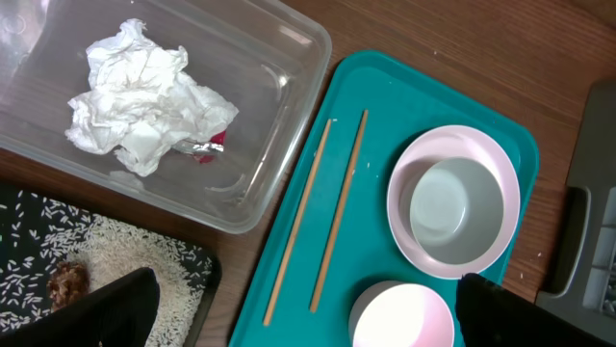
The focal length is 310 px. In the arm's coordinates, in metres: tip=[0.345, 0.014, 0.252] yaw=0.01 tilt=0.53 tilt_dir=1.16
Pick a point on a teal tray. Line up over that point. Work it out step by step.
Teal tray: at (414, 105)
Where the gripper would land: (257, 216)
Offset right in the picture ≈ 0.196 m
Offset up in the picture ≈ 0.128 m
Picture right, in the arm's axes = (cos(yaw), sin(yaw)) = (cos(0.01), sin(0.01)) = (1.000, 0.010)
Picture up, in the arm's axes = (-sin(yaw), cos(yaw)) = (-0.010, 1.000)
Move = offset right × picture right + offset up × picture up = 0.196 × (1.000, 0.010) + 0.128 × (-0.010, 1.000) = (0.195, 0.130) m
Goal = tip + move = (0.345, 0.014) + (0.195, 0.130) = (0.540, 0.144) m
Length of the move = √(0.195² + 0.130²) = 0.234 m
Lined up to begin with (within 0.02 m)? 0.234 ≥ 0.02, so no
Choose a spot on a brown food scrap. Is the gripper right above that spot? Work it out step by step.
Brown food scrap: at (69, 282)
Where the gripper would land: (257, 216)
Offset right in the picture ≈ -0.169 m
Offset up in the picture ≈ -0.065 m
Picture right, in the arm's axes = (cos(yaw), sin(yaw)) = (cos(0.01), sin(0.01)) = (1.000, 0.010)
Picture up, in the arm's axes = (-sin(yaw), cos(yaw)) = (-0.010, 1.000)
Move = offset right × picture right + offset up × picture up = -0.169 × (1.000, 0.010) + (-0.065) × (-0.010, 1.000) = (-0.168, -0.067) m
Goal = tip + move = (0.345, 0.014) + (-0.168, -0.067) = (0.177, -0.053) m
Length of the move = √((-0.168)² + (-0.067)²) = 0.181 m
Lined up (within 0.02 m)? 0.181 ≥ 0.02, so no
